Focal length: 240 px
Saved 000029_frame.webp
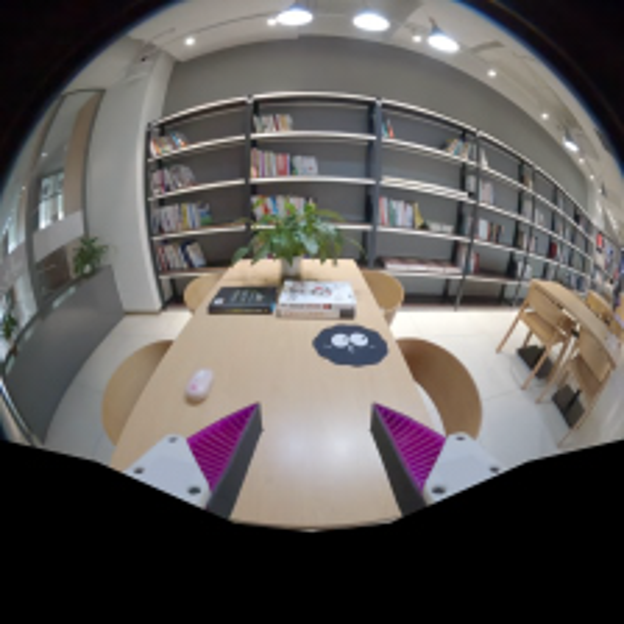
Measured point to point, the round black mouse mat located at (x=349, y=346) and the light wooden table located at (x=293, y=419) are 1 ft apart.
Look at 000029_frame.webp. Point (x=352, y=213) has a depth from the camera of 8 ft.
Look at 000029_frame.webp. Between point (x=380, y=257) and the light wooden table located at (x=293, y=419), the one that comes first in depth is the light wooden table located at (x=293, y=419).
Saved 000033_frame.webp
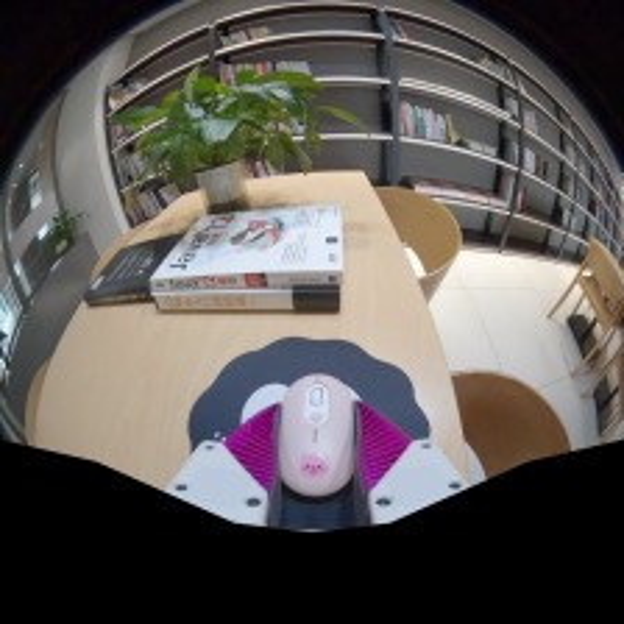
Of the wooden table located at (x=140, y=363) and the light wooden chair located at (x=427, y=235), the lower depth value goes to the wooden table.
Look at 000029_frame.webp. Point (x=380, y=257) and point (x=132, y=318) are 10 ft apart.
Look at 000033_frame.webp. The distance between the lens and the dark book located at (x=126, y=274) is 1 ft.
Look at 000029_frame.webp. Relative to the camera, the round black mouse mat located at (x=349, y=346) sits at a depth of 2 ft.
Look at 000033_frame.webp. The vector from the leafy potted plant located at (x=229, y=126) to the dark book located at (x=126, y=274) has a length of 1 ft.
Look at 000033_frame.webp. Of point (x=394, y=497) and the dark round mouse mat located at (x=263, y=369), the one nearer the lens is point (x=394, y=497).
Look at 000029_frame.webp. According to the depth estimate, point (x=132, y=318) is 8 ft from the camera.
